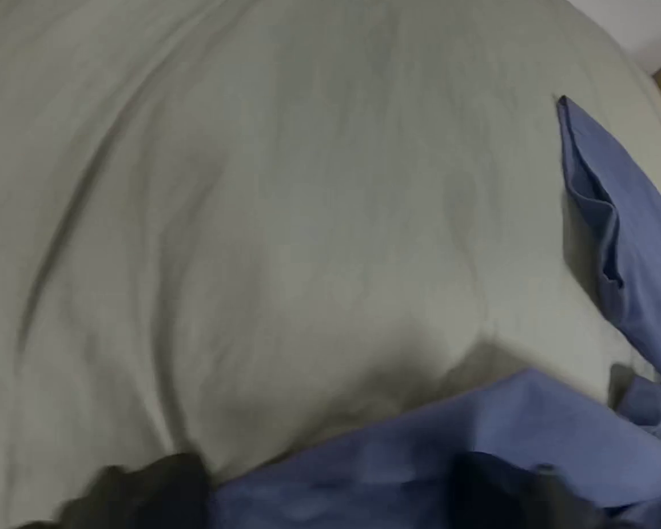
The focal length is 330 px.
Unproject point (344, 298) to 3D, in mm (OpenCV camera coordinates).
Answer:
(4, 9, 91)

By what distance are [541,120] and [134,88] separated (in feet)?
0.648

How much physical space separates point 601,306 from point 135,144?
0.661 ft

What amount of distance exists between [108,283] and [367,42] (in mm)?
151

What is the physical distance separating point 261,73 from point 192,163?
51mm

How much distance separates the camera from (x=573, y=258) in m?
0.119

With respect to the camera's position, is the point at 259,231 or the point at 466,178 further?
the point at 466,178

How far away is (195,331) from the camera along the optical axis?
8.0cm

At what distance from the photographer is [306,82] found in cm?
11.8

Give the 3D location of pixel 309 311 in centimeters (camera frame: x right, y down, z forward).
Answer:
(-0.6, 1.3, 8.8)

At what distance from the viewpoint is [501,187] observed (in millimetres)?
120

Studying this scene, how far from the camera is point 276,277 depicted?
89mm

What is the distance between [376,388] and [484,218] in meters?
0.073

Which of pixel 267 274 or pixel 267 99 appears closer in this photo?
pixel 267 274

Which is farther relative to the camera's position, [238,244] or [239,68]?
[239,68]

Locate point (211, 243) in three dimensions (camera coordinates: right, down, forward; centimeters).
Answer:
(-3.4, -0.7, 8.9)

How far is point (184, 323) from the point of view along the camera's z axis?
0.264 ft

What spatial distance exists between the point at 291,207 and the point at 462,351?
69 mm

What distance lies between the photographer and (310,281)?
0.091 meters

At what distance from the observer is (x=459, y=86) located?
139 millimetres

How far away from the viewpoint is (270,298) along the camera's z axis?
87mm
